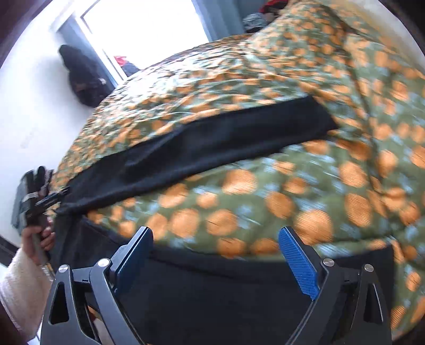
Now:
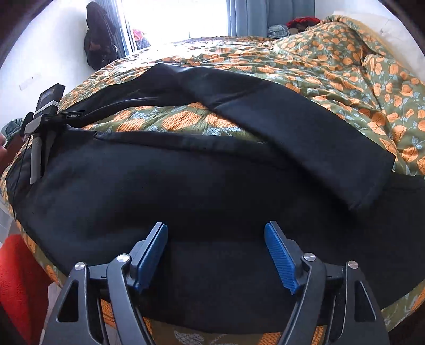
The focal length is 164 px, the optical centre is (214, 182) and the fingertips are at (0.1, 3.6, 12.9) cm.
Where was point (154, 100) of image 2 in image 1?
[138, 189]
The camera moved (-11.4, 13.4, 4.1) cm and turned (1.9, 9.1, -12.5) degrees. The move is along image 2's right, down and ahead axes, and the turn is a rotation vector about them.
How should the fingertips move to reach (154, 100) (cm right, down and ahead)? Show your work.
Same point in image 1: (138, 189)
Lens distortion: too large to triangulate
Depth by eye ≈ 23.9 cm
Right of the camera ≈ -10.2 cm
Down from the camera ≈ -13.8 cm
From the fingertips = (right, down, depth) − fingertips = (-10.2, -13.8, 23.9) − (0.1, 3.6, 12.9) = (-10.3, -17.4, 11.0) cm
Between the fingers? no
